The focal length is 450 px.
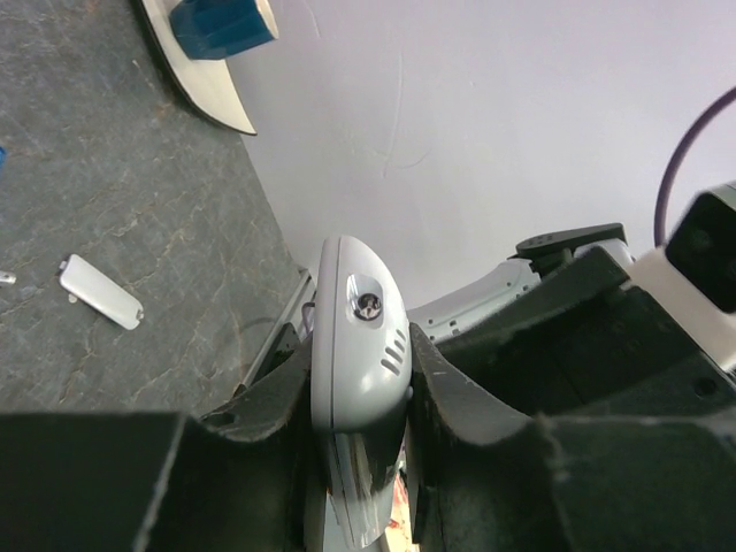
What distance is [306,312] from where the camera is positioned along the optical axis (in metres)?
0.644

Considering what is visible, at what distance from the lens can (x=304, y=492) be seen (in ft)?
0.269

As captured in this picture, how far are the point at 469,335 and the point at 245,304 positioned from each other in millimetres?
381

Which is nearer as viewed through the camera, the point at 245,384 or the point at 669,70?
the point at 245,384

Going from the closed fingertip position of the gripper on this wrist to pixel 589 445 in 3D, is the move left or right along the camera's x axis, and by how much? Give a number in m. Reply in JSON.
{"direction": "right", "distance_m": 0.018}

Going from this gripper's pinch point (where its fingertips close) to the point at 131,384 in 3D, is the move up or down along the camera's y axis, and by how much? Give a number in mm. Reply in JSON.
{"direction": "down", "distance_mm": 54}

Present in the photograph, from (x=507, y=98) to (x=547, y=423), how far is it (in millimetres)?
761

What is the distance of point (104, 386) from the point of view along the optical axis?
11.03 inches

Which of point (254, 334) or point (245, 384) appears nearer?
point (245, 384)

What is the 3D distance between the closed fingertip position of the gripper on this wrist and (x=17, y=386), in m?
0.199

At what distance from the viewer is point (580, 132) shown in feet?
2.365

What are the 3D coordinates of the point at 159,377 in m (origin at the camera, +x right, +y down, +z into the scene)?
(-0.161, 0.075, 0.334)

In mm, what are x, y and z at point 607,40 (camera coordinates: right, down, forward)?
(351, -356, 673)

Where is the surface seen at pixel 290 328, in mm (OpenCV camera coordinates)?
(-115, 69, 610)

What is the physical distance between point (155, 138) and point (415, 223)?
442 millimetres

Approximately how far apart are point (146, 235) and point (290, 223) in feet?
1.313

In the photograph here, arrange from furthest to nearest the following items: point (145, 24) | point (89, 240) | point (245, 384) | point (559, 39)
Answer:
point (559, 39) > point (145, 24) > point (245, 384) > point (89, 240)

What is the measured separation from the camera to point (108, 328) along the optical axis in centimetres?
30.0

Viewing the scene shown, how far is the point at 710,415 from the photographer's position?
0.525 ft

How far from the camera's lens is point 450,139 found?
0.731 m

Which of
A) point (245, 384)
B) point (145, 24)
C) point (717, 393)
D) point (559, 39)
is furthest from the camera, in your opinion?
point (559, 39)

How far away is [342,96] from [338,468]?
69.9cm

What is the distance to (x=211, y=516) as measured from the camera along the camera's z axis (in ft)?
0.151

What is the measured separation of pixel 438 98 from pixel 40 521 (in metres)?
0.754

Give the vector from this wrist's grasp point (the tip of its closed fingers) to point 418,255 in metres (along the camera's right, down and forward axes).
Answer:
(0.078, -0.057, 0.646)

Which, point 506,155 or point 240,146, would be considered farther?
point 506,155

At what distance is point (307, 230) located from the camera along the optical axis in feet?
2.543
